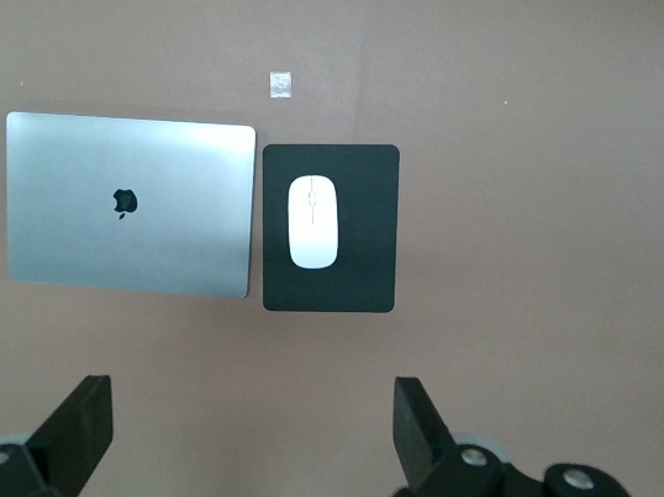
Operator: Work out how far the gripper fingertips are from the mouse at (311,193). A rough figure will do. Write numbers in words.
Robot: seventeen inches
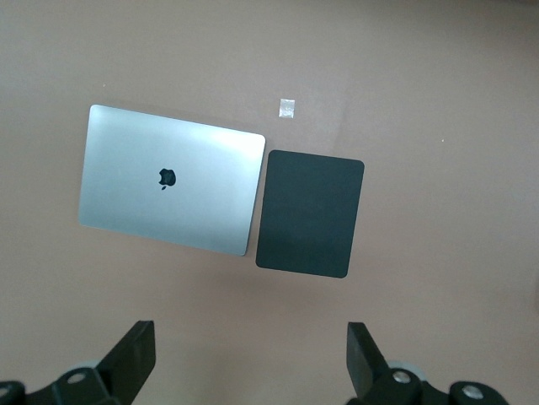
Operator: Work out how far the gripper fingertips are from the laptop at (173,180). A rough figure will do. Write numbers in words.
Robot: seventeen inches
